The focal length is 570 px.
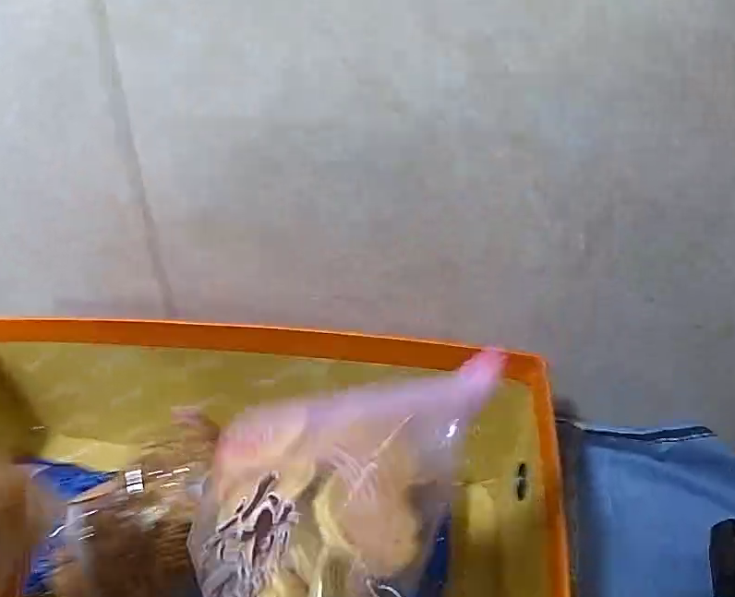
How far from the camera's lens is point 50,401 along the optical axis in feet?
1.09

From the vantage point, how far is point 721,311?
0.901 feet

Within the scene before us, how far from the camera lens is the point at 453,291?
1.006 feet

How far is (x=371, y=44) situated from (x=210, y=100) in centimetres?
8.1

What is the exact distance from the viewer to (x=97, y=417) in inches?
13.24

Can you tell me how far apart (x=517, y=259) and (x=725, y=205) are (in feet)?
0.38

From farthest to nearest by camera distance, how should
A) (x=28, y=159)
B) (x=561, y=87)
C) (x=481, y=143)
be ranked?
(x=28, y=159), (x=481, y=143), (x=561, y=87)

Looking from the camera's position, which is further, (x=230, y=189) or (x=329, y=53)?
(x=230, y=189)

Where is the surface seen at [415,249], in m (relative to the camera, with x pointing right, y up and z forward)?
(0.025, 0.026, 0.294)

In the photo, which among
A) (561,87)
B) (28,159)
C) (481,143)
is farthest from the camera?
(28,159)

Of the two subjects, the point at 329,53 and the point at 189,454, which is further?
the point at 189,454

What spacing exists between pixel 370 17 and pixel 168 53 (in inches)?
3.74

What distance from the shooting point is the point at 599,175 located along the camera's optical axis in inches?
9.83

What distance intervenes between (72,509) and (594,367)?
30.1 centimetres

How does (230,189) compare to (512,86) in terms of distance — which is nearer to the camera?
(512,86)

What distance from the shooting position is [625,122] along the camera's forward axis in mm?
230

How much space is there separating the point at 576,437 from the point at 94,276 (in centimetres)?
32.9

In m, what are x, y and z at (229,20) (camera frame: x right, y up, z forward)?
(-0.057, 0.129, 0.231)

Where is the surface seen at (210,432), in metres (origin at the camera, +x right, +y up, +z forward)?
(-0.092, -0.077, 0.319)

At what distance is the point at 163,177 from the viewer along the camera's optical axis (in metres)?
0.29

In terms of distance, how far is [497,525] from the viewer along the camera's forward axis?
1.003 feet

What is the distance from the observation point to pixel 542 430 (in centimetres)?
24.9

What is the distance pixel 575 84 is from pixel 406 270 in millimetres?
133
